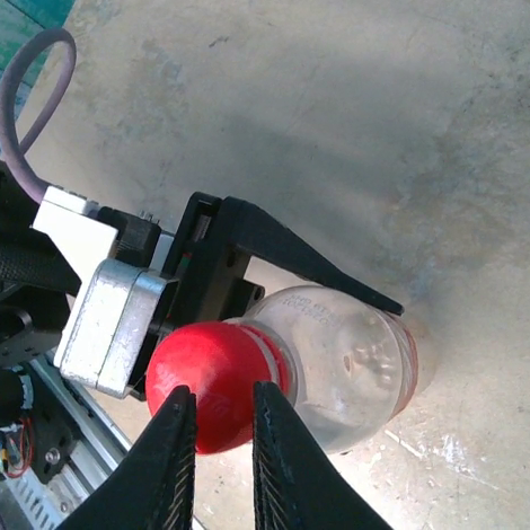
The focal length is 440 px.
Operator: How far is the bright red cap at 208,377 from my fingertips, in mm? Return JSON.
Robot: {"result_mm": 8}
